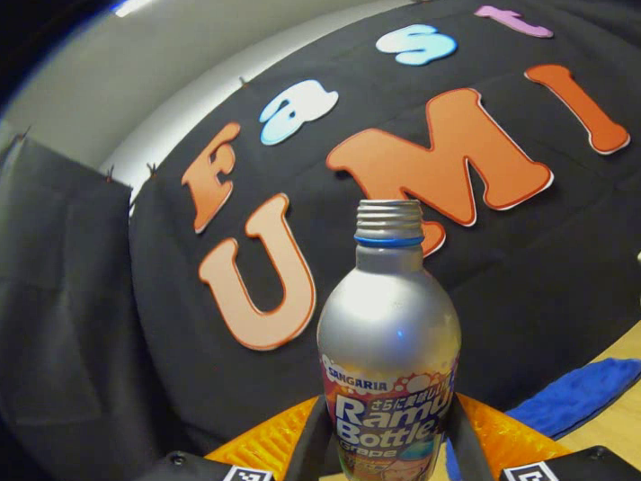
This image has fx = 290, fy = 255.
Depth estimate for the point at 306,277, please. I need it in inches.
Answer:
About 20.4 in.
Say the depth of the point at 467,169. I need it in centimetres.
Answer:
About 45.1 cm.
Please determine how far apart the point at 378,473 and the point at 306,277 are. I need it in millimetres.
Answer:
About 432 mm.
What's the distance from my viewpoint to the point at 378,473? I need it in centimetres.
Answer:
About 9.3 cm.
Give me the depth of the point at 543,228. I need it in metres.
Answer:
About 0.384 m.
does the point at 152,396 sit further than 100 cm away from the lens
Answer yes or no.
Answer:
No.
